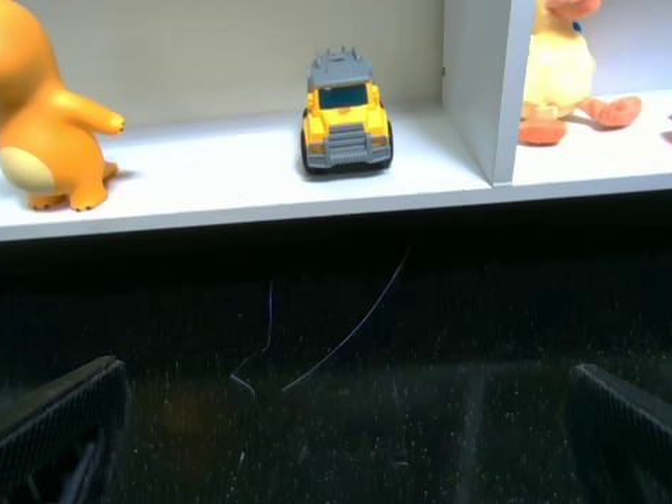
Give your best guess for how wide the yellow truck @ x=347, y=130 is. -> 0.054 m.
